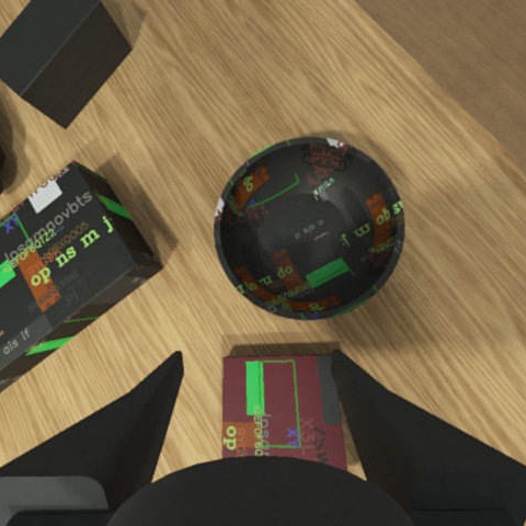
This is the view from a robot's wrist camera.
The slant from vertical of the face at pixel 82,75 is 0 deg.
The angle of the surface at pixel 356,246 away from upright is 52 deg.
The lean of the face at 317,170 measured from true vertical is 36 deg.
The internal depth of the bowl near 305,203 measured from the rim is 0.033 metres.
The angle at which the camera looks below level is 80 deg.
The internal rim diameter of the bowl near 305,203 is 0.101 metres.
